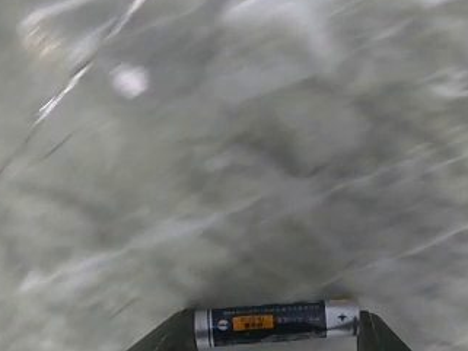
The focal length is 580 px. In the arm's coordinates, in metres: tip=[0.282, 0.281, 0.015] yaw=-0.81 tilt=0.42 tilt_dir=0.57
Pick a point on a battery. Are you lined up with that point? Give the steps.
Battery: pixel (318, 318)
Going straight down, the gripper lands at: (274, 327)
Offset right in the image ≈ 0.011 m
Offset up in the image ≈ 0.002 m
Image right, in the arm's axes = (cos(yaw), sin(yaw)) = (cos(-0.81), sin(-0.81)) = (0.689, -0.724)
Image up, in the arm's axes = (-sin(yaw), cos(yaw)) = (0.724, 0.689)
Move = offset right × image right + offset up × image up = 0.011 × (0.689, -0.724) + 0.002 × (0.724, 0.689) = (0.009, -0.007) m
Goal = tip + move = (0.282, 0.281) + (0.009, -0.007) = (0.291, 0.274) m
Distance to move = √(0.009² + (-0.007)²) = 0.011 m
Lined up (within 0.02 m)? 0.011 < 0.02, so yes
